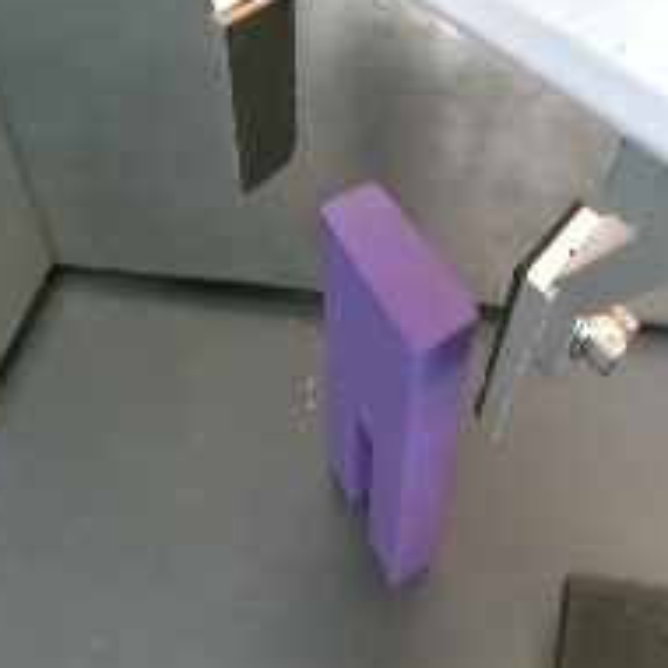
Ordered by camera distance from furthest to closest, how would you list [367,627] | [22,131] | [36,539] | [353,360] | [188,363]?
[22,131] → [188,363] → [36,539] → [367,627] → [353,360]

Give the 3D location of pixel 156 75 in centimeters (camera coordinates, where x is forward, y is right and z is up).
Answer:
(28.7, -9.1, 9.9)

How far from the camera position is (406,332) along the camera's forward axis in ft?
0.460

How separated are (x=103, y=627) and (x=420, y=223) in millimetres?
195

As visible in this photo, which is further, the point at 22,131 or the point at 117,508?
the point at 22,131

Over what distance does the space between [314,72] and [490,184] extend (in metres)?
0.096

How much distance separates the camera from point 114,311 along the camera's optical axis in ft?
0.961

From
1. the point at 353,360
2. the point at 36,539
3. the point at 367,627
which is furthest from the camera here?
the point at 36,539

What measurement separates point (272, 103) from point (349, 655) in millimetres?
143

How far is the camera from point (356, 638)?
0.198 m

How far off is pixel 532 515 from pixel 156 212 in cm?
21.6

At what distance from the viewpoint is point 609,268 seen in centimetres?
10.1

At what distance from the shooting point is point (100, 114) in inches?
11.52

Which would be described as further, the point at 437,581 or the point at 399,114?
the point at 399,114

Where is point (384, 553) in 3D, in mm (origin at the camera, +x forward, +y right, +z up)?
(205, 19, -63)

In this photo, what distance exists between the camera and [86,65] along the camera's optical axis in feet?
0.953

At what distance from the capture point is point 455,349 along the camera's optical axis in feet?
0.472

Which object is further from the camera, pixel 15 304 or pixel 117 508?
pixel 15 304

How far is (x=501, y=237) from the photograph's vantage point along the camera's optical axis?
0.273 metres

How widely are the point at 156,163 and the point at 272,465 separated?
5.45 inches

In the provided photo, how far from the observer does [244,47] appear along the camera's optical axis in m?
0.147

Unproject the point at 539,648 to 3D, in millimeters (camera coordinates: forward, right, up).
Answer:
(194, 75, -86)

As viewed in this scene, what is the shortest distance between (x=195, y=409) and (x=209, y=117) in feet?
0.370
